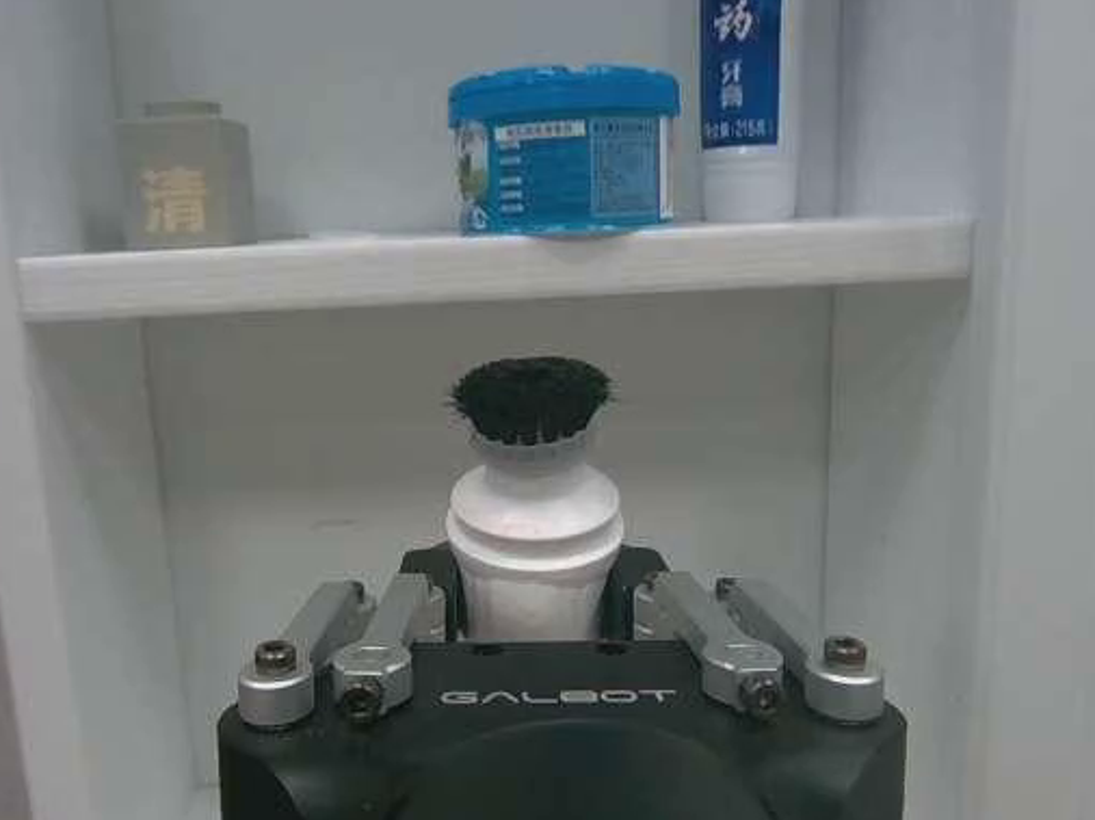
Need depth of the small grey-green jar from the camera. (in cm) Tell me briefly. 26.1cm or so.
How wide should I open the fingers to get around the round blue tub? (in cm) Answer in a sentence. I'd estimate 5.9cm.
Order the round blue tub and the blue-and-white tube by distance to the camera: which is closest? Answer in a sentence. The round blue tub sits closer.
